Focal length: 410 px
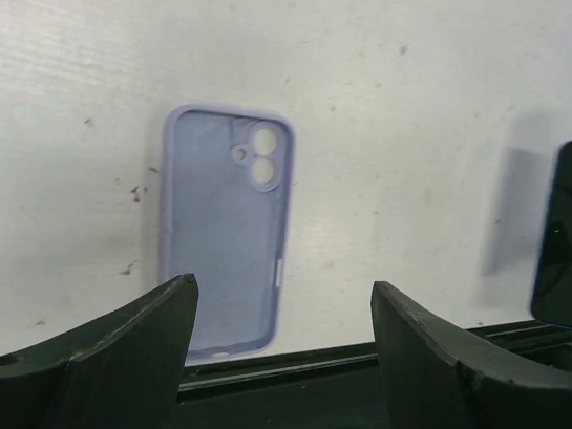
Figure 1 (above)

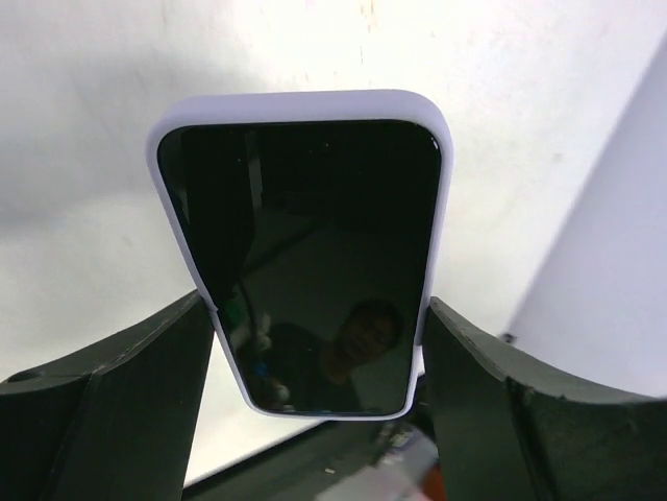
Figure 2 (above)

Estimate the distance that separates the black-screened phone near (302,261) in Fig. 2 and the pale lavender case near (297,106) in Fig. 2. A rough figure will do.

roughly 46 millimeters

